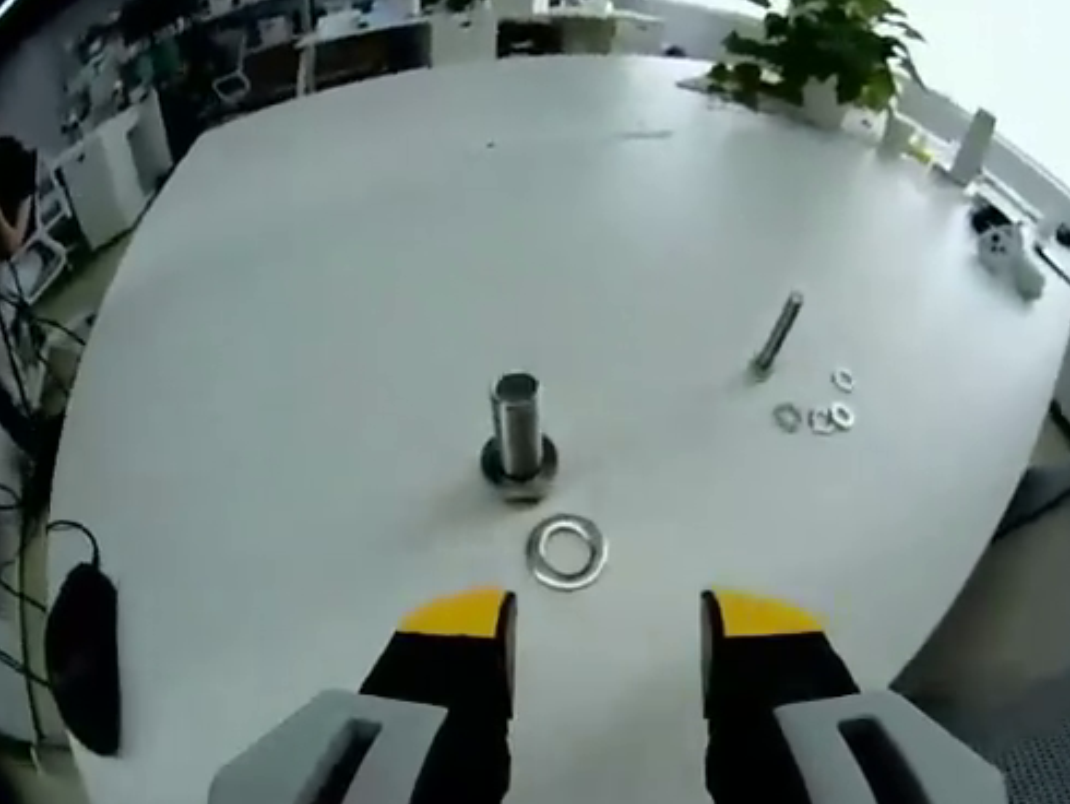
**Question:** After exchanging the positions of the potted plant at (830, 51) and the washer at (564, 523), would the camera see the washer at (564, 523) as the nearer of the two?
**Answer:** no

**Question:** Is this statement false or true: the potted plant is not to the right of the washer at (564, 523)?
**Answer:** false

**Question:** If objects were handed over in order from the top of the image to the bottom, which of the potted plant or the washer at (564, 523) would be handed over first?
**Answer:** the potted plant

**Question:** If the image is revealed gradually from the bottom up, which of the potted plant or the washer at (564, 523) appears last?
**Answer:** the potted plant

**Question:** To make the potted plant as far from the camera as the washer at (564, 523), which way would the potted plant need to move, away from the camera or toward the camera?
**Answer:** toward the camera

